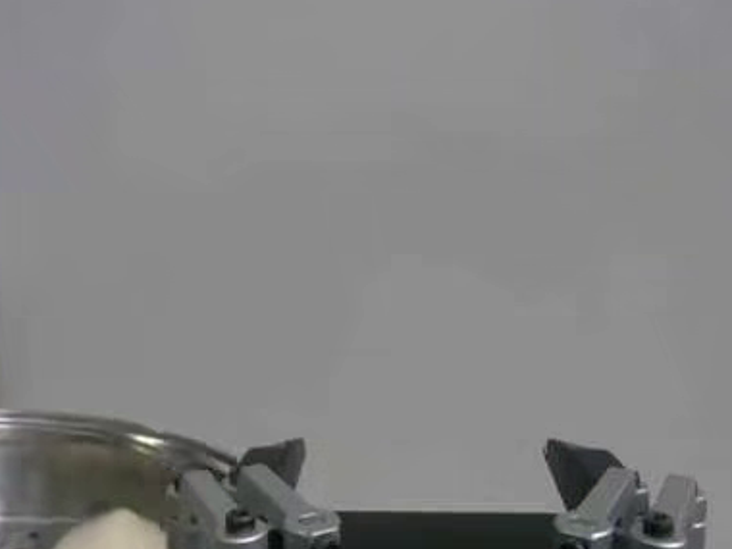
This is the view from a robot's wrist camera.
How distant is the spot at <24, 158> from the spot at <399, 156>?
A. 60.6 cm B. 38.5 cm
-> A.
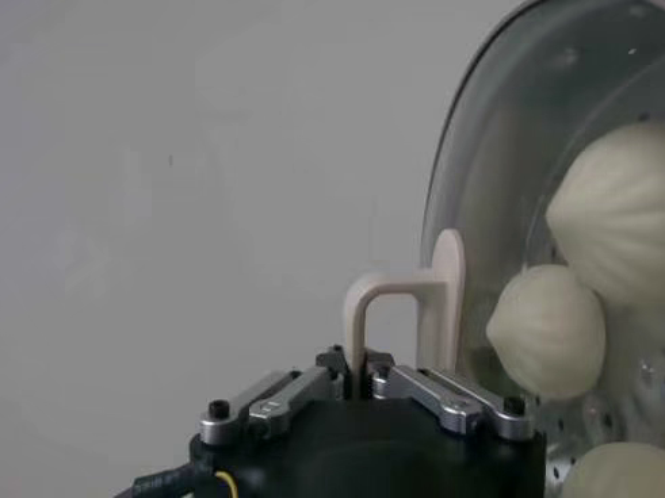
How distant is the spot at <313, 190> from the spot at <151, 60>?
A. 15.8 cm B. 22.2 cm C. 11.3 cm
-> B.
